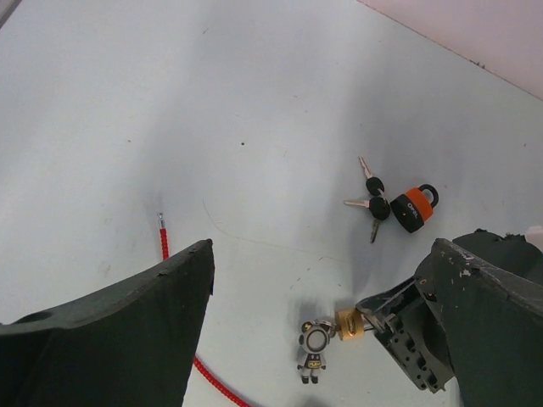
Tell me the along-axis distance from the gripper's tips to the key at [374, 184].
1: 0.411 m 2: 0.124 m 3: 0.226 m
3: 0.226 m
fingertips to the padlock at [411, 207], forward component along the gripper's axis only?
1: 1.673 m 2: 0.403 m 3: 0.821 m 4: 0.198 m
4: 0.198 m
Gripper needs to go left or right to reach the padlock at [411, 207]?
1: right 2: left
1: right
